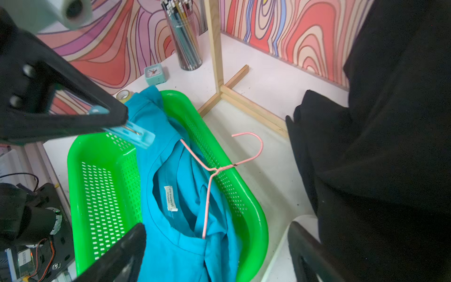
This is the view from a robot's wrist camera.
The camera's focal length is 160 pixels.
What depth does the camera see the small clock seen at (154, 74) at? Answer in a sentence.
Answer:
The camera sees the small clock seen at (154, 74) at a depth of 20.4 inches.
What distance separates the light blue clothespin seen at (130, 132) from the green basket seen at (104, 174)? Answer in a sentence.
Answer:
The real-world distance between the light blue clothespin seen at (130, 132) and the green basket seen at (104, 174) is approximately 11.2 inches.
Determine whether the green basket seen at (104, 174) or the light blue clothespin seen at (130, 132) is closer to the camera. Answer in a sentence.
Answer:
Out of the green basket seen at (104, 174) and the light blue clothespin seen at (130, 132), closest to the camera is the light blue clothespin.
Would you mind estimating how wide the small clock seen at (154, 74) is? Answer in a sentence.
Answer:
The physical width of the small clock seen at (154, 74) comes out to 2.5 inches.
